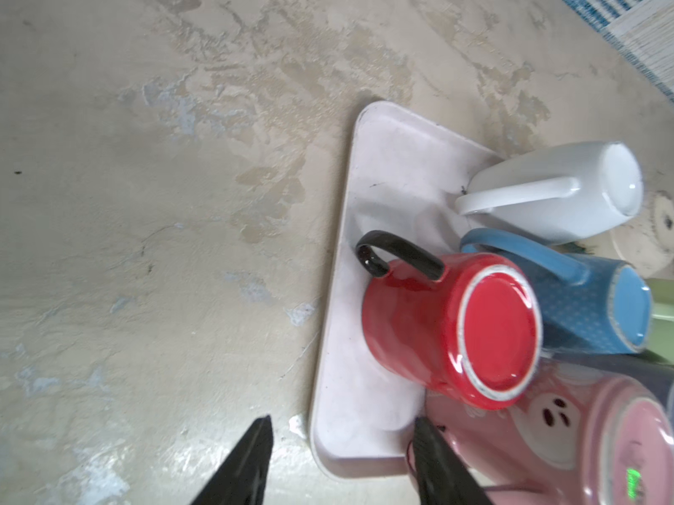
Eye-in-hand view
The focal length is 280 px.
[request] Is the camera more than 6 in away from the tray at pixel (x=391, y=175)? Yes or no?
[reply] yes
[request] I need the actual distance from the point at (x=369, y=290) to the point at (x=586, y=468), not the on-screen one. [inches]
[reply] 5.4 in
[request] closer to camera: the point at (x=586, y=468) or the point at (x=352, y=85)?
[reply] the point at (x=586, y=468)
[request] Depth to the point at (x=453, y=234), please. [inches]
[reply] 9.9 in
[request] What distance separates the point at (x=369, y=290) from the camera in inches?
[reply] 8.2 in
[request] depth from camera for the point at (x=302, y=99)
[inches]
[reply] 8.2 in
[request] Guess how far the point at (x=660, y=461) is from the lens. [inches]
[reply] 5.7 in
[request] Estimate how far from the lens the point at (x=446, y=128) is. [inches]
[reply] 9.7 in
